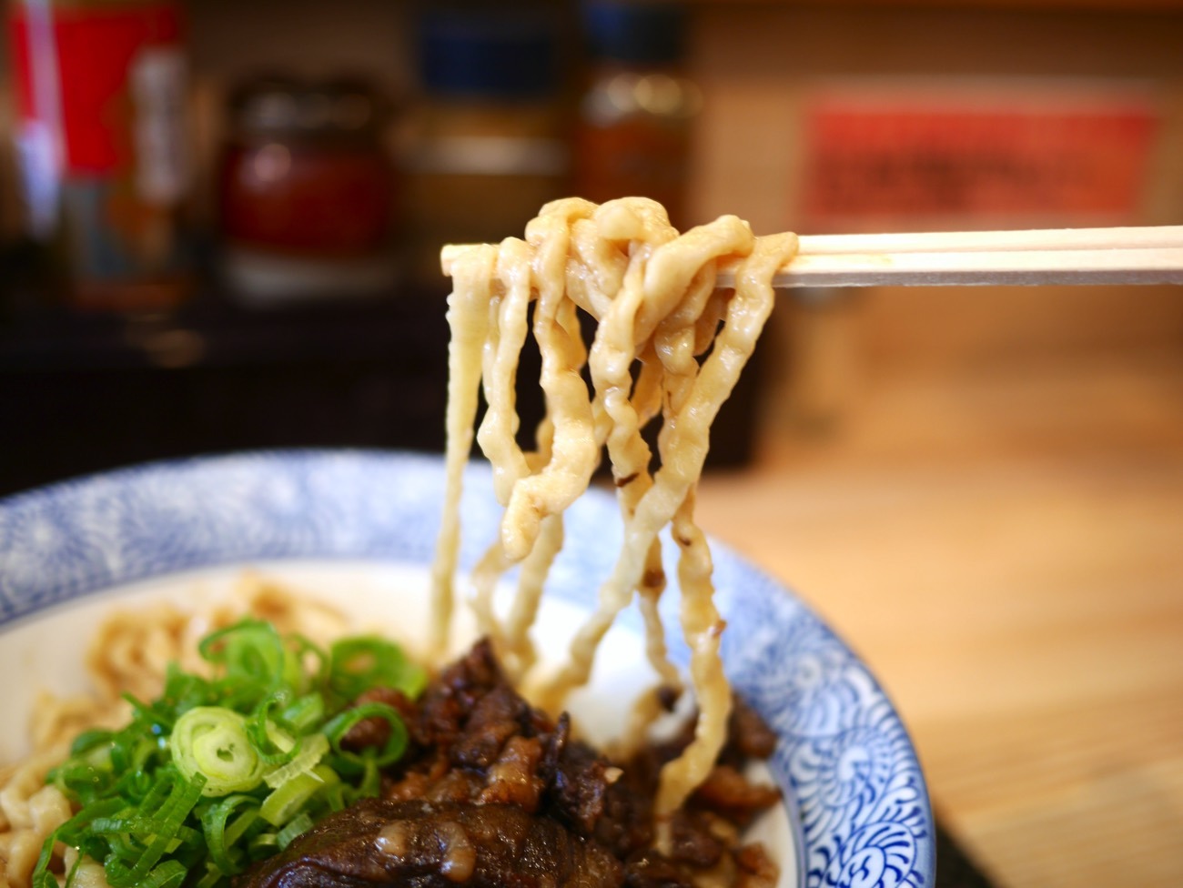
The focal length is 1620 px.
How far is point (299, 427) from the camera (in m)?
0.649
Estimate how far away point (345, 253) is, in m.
0.662
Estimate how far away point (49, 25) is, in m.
0.602
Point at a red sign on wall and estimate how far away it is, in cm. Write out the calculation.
Location: (974, 158)
Endpoints: (807, 162), (1151, 148)
Span in the image = √((1151 − 807)² + (162 − 148)²) = 344 px
Physical span ≈ 16.9 cm
Depth = focal length × physical span / span in the image = 1620 × 16.9 / 344 = 79.6 cm
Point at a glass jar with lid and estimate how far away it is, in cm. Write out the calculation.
Location: (307, 190)
Endpoints: (307, 82), (307, 297)
Span in the image = 297 − 82 = 215 px
Physical span ≈ 8.6 cm
Depth = focal length × physical span / span in the image = 1620 × 8.6 / 215 = 64.8 cm
